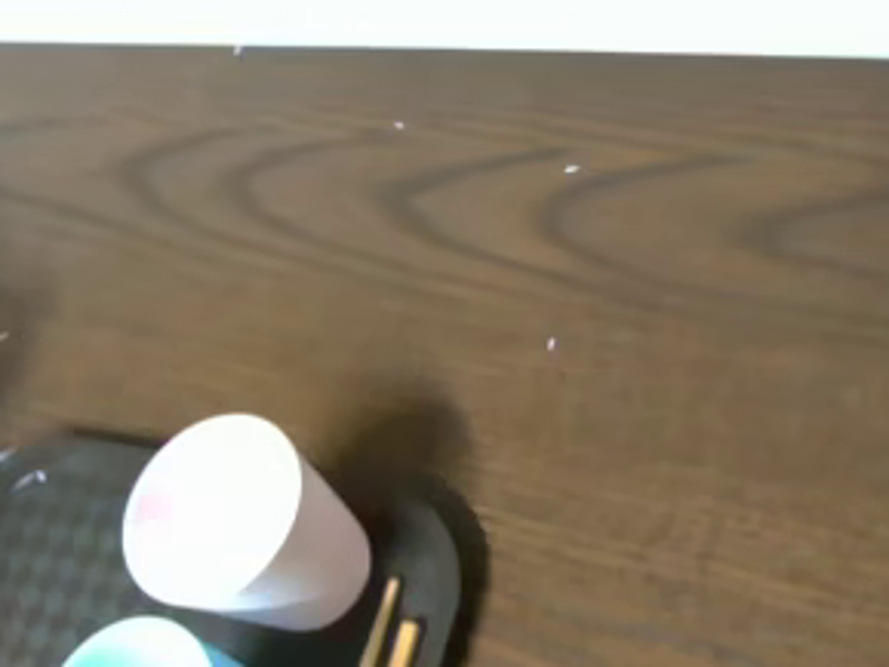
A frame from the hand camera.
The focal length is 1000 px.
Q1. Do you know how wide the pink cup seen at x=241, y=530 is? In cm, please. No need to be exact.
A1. The pink cup seen at x=241, y=530 measures 10 centimeters across.

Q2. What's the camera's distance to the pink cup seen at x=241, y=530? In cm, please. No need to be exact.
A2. The distance between the lens and the pink cup seen at x=241, y=530 is 38 centimeters.

